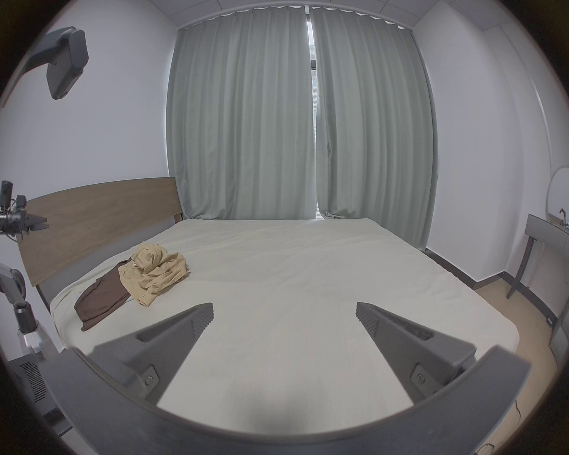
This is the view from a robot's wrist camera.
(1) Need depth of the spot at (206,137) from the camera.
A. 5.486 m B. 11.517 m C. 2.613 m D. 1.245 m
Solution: D
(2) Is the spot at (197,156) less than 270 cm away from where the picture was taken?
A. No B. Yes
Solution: B
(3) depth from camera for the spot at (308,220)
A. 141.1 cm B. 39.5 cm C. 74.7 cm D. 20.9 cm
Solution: A
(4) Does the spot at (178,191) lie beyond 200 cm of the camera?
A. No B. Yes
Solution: A
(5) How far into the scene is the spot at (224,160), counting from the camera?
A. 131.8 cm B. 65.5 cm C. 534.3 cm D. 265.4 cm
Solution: A
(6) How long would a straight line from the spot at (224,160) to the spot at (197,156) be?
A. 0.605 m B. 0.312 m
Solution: B
